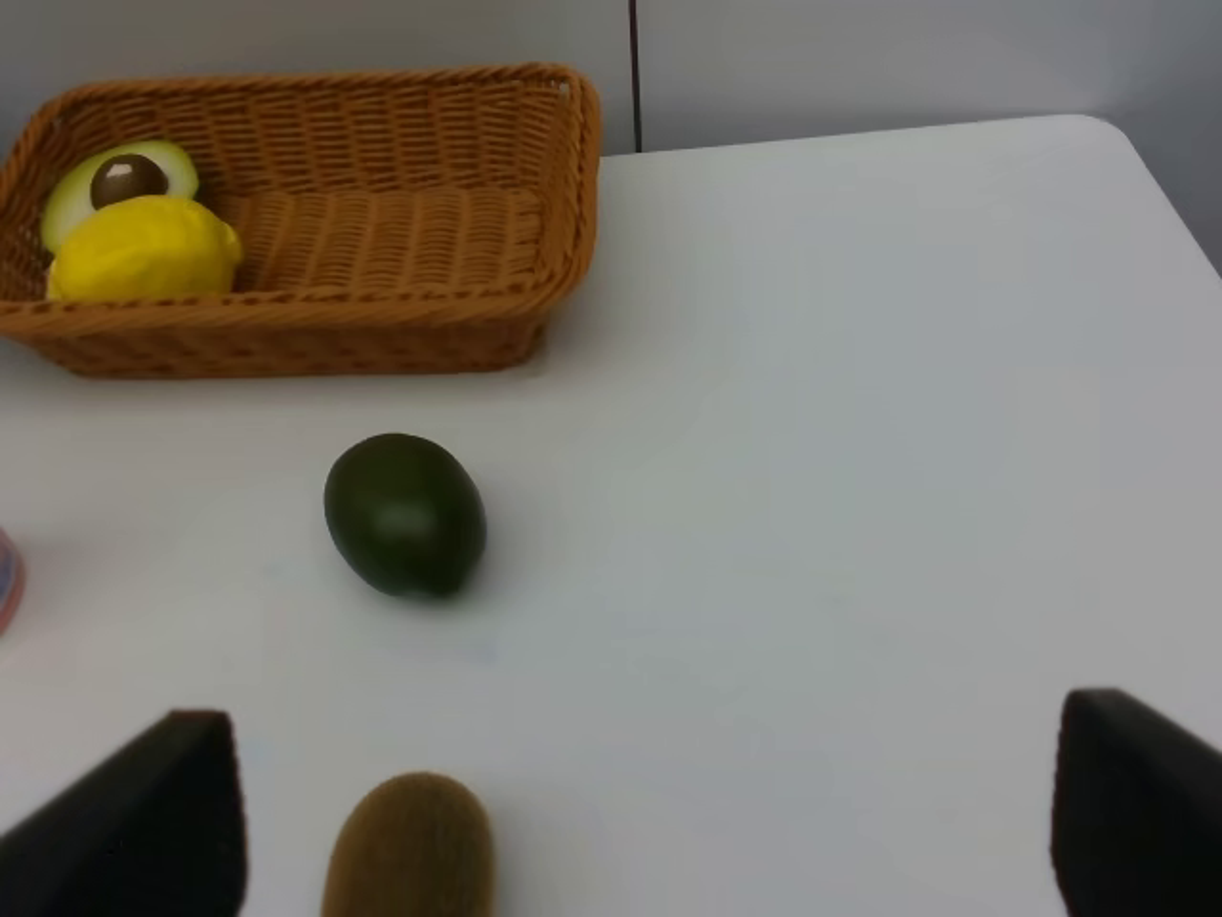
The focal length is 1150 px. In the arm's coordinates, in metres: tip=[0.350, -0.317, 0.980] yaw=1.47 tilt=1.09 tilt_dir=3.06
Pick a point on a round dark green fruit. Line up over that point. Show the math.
Round dark green fruit: at (403, 512)
Going straight down, the gripper lands: below the picture
Error right in the picture: about -0.089 m
Error up in the picture: about 0.209 m
Picture right, in the arm's axes = (cos(yaw), sin(yaw)) = (cos(1.47), sin(1.47)) = (0.101, 0.995)
Picture up, in the arm's axes = (-sin(yaw), cos(yaw)) = (-0.995, 0.101)
Move = error right * picture right + error up * picture up = -0.089 * (0.101, 0.995) + 0.209 * (-0.995, 0.101) = (-0.217, -0.067) m
Target = tip + move = (0.350, -0.317) + (-0.217, -0.067) = (0.133, -0.384) m
Length of the move = sqrt((-0.217)^2 + (-0.067)^2) = 0.227 m
Lined up to begin with (within 0.02 m)? 0.227 >= 0.02, so no
